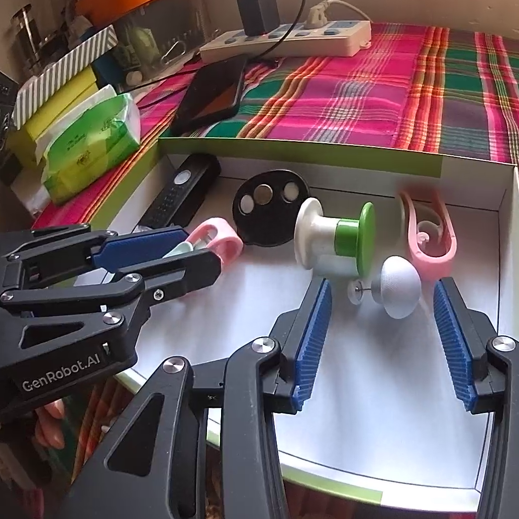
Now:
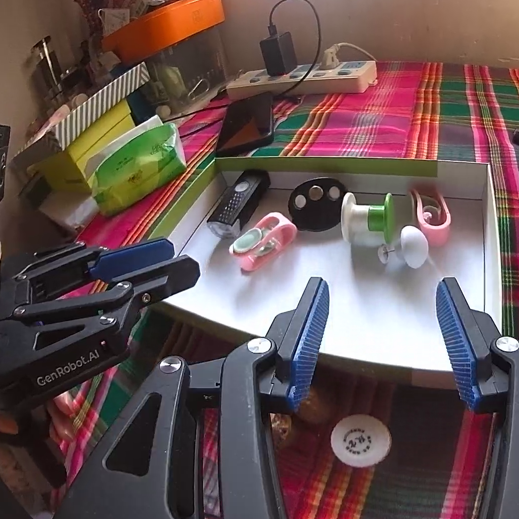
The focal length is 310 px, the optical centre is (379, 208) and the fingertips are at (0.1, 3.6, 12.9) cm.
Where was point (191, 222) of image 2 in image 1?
[128, 219]
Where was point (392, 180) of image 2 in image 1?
[376, 176]
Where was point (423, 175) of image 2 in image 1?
[420, 174]
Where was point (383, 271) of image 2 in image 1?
[354, 316]
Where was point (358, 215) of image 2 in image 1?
[322, 235]
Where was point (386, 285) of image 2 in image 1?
[358, 337]
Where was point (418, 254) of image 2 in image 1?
[405, 301]
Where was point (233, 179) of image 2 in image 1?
[177, 165]
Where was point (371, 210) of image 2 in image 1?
[339, 228]
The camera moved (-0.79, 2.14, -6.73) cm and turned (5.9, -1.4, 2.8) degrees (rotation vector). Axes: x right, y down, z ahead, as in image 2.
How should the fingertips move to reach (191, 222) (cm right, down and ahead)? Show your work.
In image 1: (128, 219)
Lens distortion: too large to triangulate
Depth by eye ≈ 23.2 cm
Right of the camera ≈ -16.3 cm
Down from the camera ≈ 1.3 cm
Offset = (right, down, depth) - fingertips = (-16.3, 1.3, 23.2) - (0.1, 3.6, 12.9) = (-16.4, -2.3, 10.3) cm
Between the fingers? no
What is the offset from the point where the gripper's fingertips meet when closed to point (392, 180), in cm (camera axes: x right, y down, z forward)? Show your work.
In image 1: (376, 176)
Lens distortion: small
Without the rotation = (376, 176) rotated by (-5.9, 1.4, -2.8) degrees = (383, 208)
Disparity in y = 208 - 180 = 28 px
Pixels from centre = 208 - 208 = 0 px
Depth = (focal length · move down - pixels from centre · move ahead) / disparity = (310 · 2.14 - 0 · (-6.73)) / 28 = (663.4 - 0) / 28 = 663.4 / 28 = 23.7 cm
Right of the camera = (x - centre x) · depth / focal length = (392 - 379) · 23.7 / 310 = 1.0 cm
Down from the camera = (y - centre y) · depth / focal length = (180 - 208) · 23.7 / 310 = -2.1 cm
Offset = (right, down, depth) - fingertips = (1.0, -2.1, 23.7) - (0.1, 3.6, 12.9) = (0.9, -5.7, 10.8) cm
Between the fingers? no
